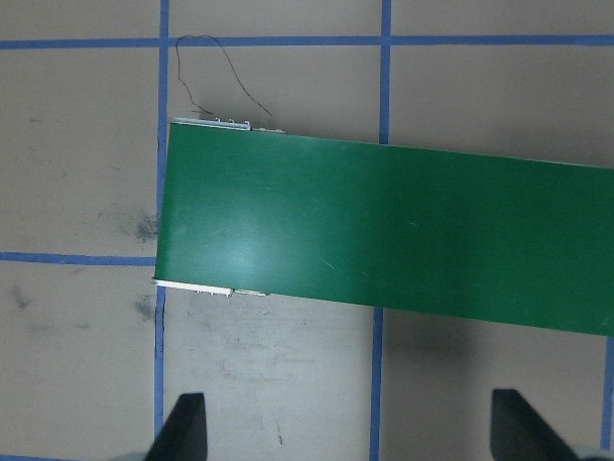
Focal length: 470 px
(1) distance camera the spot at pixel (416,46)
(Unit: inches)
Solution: 19.4 inches
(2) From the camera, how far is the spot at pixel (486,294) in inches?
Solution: 16.9 inches
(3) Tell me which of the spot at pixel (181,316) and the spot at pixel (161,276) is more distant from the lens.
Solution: the spot at pixel (181,316)
